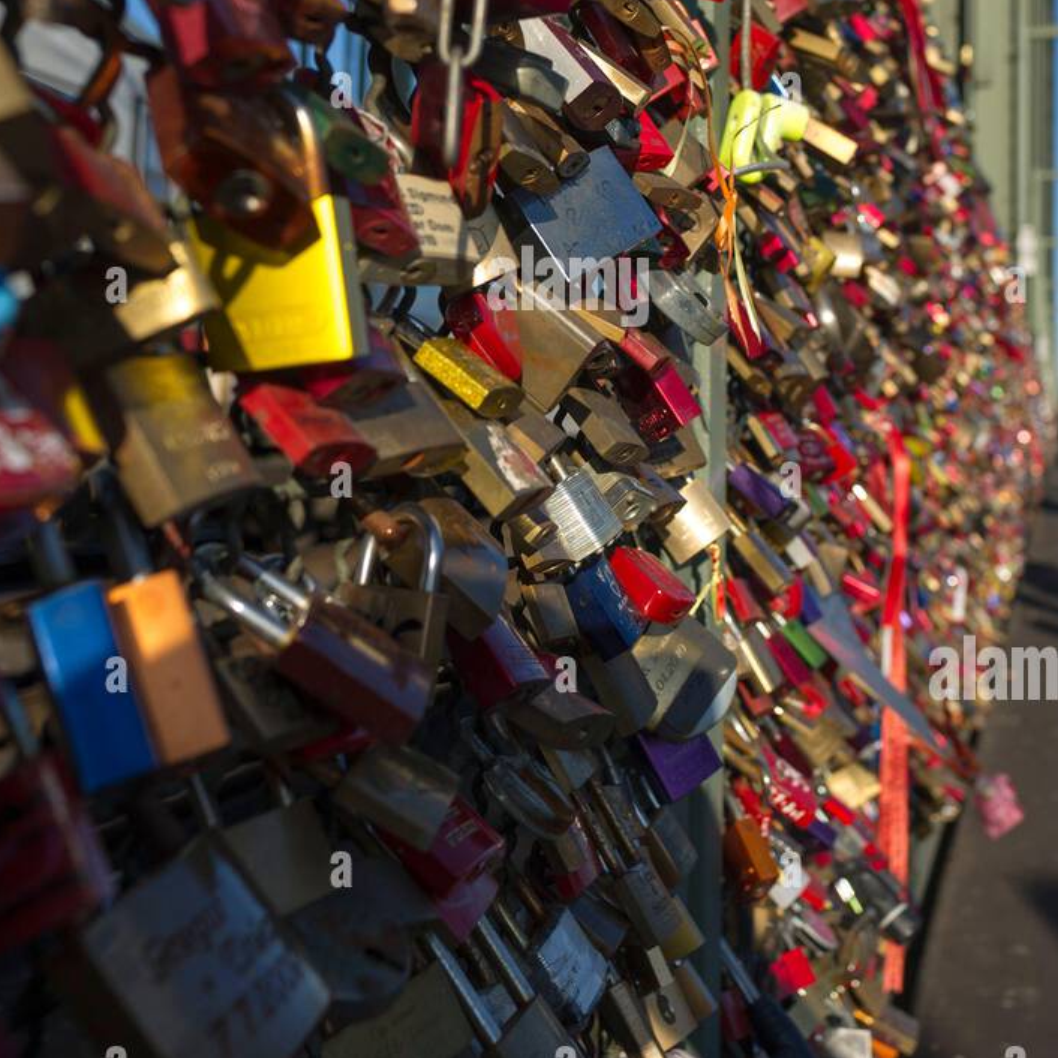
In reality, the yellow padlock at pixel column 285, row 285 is 3.7 centimetres wide.
